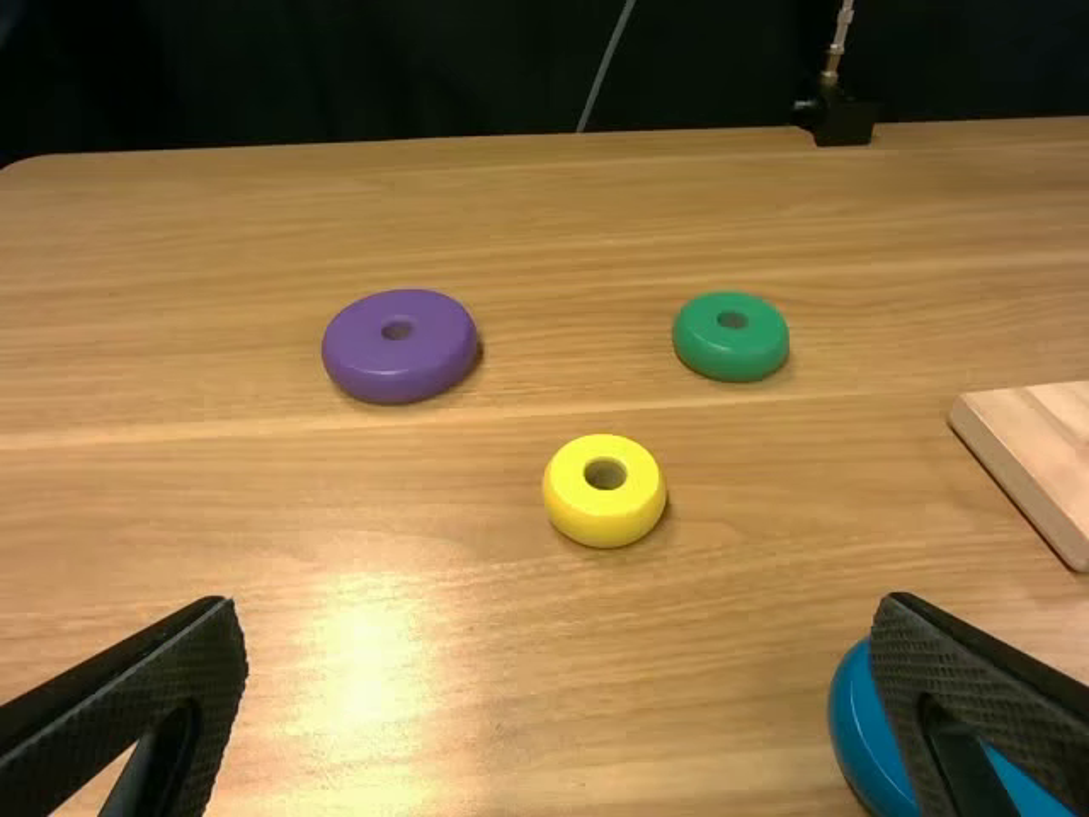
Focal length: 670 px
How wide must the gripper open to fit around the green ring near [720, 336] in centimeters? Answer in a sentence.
The green ring near [720, 336] is approximately 5.6 cm in width.
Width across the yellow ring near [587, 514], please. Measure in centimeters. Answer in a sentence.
The physical width of the yellow ring near [587, 514] comes out to 4.6 cm.
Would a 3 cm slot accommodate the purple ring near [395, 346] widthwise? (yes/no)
No.
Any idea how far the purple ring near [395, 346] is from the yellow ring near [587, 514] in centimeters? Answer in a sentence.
The vector from the purple ring near [395, 346] to the yellow ring near [587, 514] has a length of 13.4 cm.
